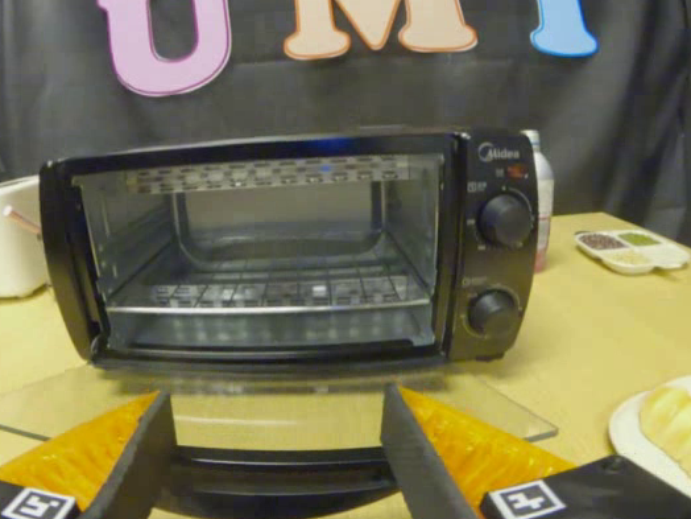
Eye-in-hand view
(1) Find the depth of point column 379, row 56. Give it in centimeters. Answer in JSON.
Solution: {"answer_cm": 67.5}
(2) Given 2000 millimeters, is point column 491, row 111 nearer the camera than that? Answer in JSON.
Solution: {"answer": true}
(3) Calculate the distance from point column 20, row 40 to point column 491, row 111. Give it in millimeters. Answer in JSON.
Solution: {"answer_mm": 1010}
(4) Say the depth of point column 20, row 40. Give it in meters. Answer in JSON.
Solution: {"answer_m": 0.626}
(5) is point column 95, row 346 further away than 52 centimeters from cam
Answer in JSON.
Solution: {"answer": false}
